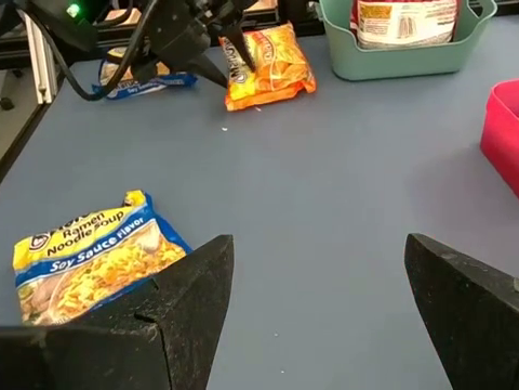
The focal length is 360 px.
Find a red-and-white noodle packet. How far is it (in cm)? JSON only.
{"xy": [391, 23], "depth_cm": 40.8}
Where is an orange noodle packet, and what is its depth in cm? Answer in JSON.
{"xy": [271, 85], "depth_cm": 43.1}
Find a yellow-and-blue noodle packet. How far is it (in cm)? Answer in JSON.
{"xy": [82, 263], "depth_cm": 27.5}
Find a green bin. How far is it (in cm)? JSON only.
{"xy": [360, 64], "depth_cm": 44.3}
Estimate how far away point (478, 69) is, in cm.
47.1
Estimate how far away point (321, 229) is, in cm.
32.9
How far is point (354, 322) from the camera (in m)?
0.27
